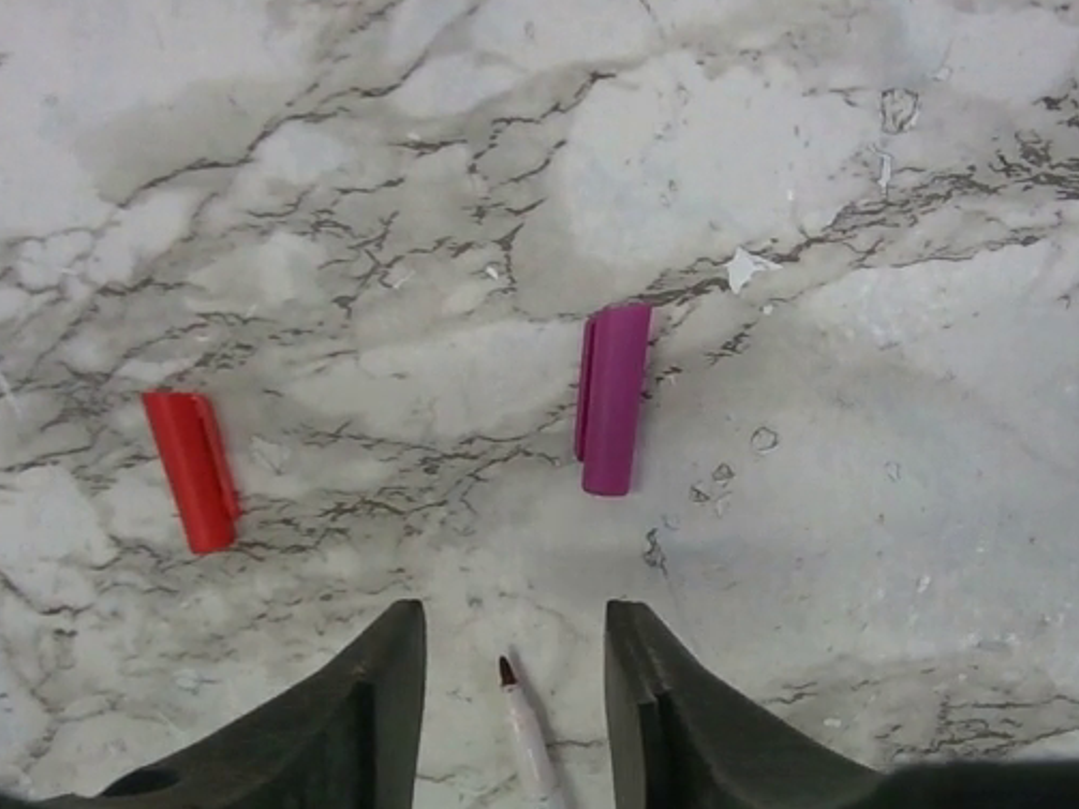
**Question:** To push the red cap near (181,417) toward the purple plastic cap near (616,331), which side of the red cap near (181,417) does my hand go on, right or left, from the camera's view?
**Answer:** Left.

**Question:** To slide the purple plastic cap near (616,331) away from the red cap near (181,417), which way do I push it, right or left, from the camera's view?
**Answer:** Right.

